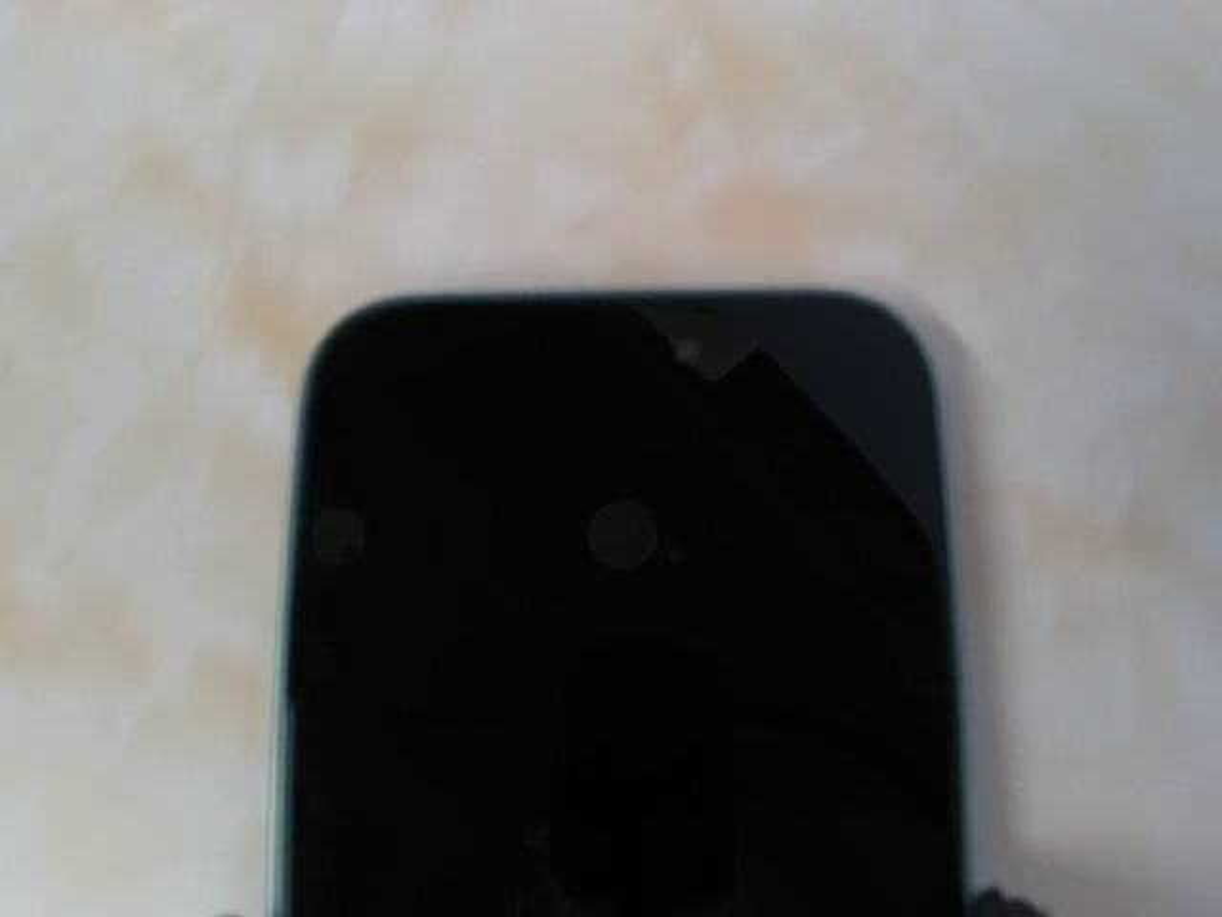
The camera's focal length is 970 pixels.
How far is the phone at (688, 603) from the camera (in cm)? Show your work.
Real size ≈ 6.8 cm
Opposite edges: (287, 603), (949, 603)
Apparent size = 949 - 287 = 662 px
Depth = focal length × real size / apparent size = 970 × 6.8 / 662 = 10.0 cm
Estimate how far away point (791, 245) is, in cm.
11.9
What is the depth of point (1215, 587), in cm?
10.5
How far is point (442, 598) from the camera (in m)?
0.098
